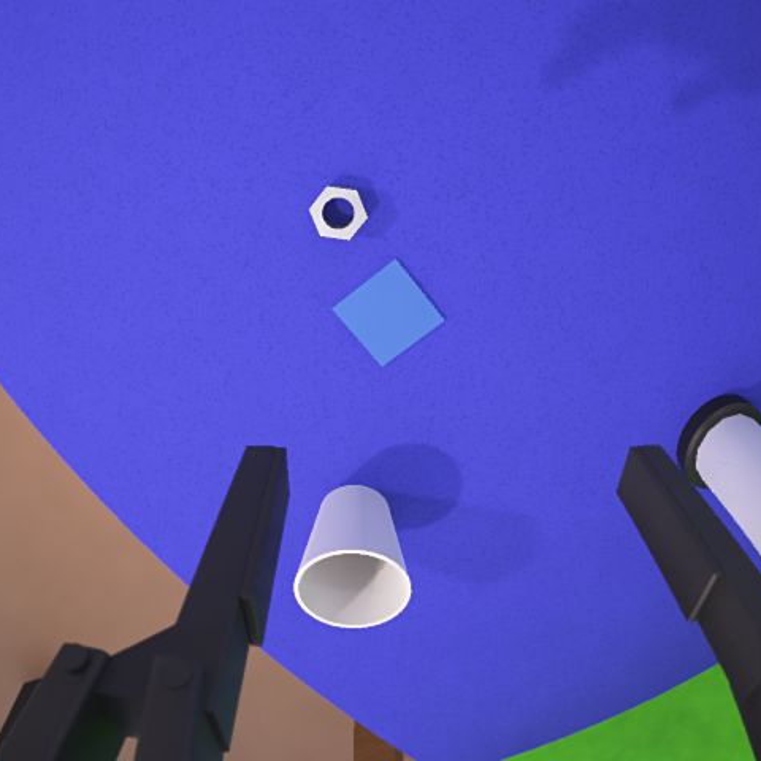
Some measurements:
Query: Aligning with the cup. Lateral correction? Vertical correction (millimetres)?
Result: left 31; down 258
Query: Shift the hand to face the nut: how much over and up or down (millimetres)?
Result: left 43; up 10
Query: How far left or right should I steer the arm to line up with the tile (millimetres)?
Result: left 7
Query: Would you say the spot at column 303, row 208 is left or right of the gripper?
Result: left
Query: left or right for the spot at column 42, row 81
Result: left
